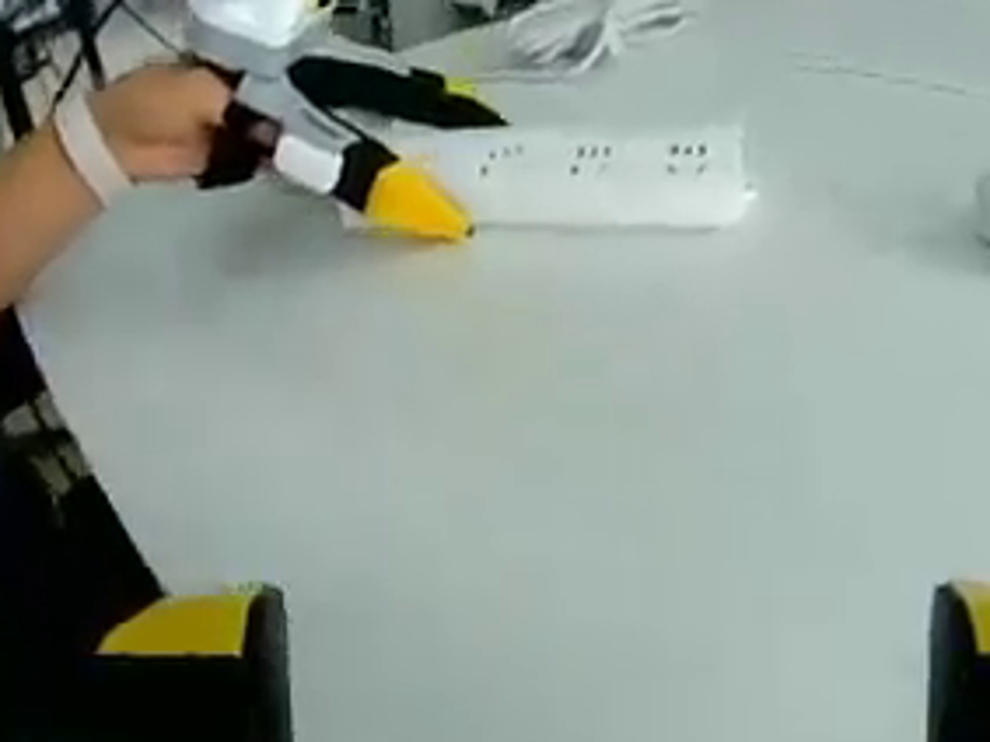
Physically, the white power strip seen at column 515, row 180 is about 14 centimeters in length.
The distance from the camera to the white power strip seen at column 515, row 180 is 34 centimeters.
